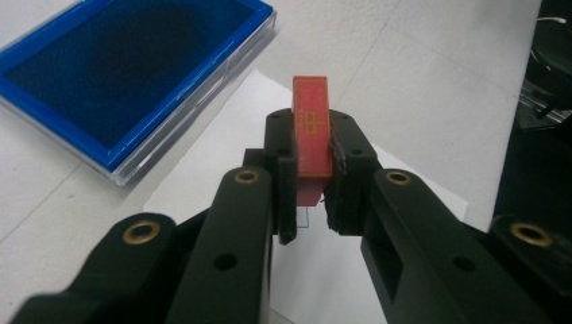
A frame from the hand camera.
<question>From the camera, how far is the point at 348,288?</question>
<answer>13.6 cm or so.</answer>
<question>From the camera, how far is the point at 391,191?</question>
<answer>7.4 cm or so.</answer>
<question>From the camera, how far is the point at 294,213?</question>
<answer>8.8 cm or so.</answer>
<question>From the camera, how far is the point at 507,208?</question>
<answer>17.0 cm or so.</answer>
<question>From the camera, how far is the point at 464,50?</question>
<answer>21.7 cm or so.</answer>
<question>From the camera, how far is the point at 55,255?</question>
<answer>12.4 cm or so.</answer>
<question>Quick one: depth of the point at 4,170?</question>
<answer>It's roughly 13.5 cm from the lens.</answer>
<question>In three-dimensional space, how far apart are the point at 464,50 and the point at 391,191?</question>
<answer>approx 20.0 cm</answer>
